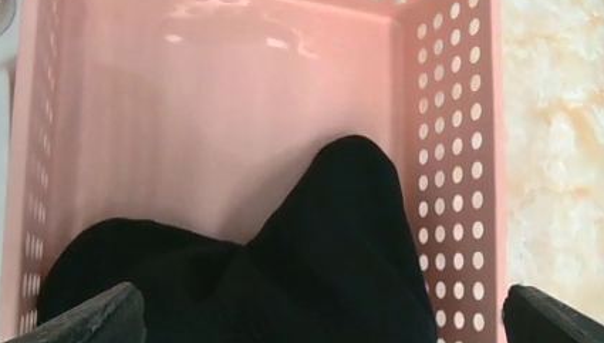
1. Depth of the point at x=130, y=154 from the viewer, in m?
In this image, the depth of the point at x=130, y=154 is roughly 0.314 meters.
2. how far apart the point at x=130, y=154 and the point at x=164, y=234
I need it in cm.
The direct distance between the point at x=130, y=154 and the point at x=164, y=234 works out to 4.7 centimeters.
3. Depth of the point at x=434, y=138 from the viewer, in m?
The point at x=434, y=138 appears at a camera distance of 0.338 meters.
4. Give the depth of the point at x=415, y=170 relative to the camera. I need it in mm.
From where the picture was taken, the point at x=415, y=170 is about 352 millimeters away.
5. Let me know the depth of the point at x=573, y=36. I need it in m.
Measured from the camera, the point at x=573, y=36 is 0.435 meters away.
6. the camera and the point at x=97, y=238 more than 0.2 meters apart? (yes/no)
Yes.
